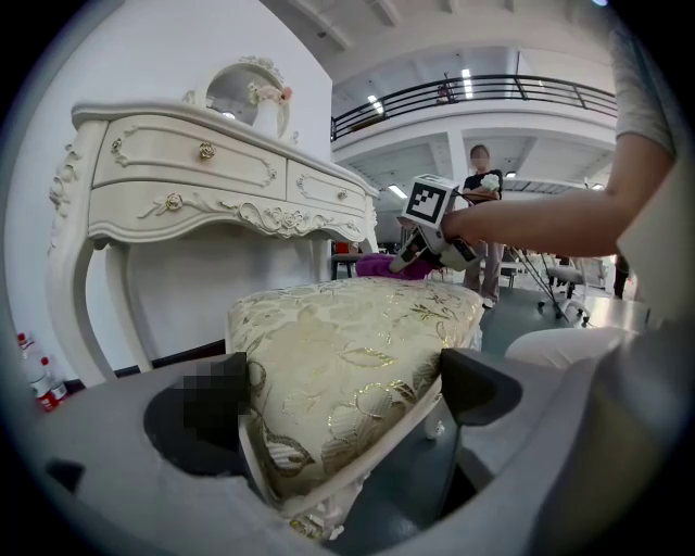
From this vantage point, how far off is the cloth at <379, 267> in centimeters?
Estimated at 34.7 cm.
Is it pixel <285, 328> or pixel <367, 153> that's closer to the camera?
Looks like pixel <285, 328>.
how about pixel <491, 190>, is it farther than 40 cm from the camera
Yes
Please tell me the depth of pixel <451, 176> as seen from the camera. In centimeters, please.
Depth: 310.8 cm.
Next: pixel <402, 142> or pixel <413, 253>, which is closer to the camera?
Pixel <413, 253>.
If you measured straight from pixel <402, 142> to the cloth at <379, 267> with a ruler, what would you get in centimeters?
Around 304.5 cm.
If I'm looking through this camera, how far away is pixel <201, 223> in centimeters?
That's 22.7 cm.
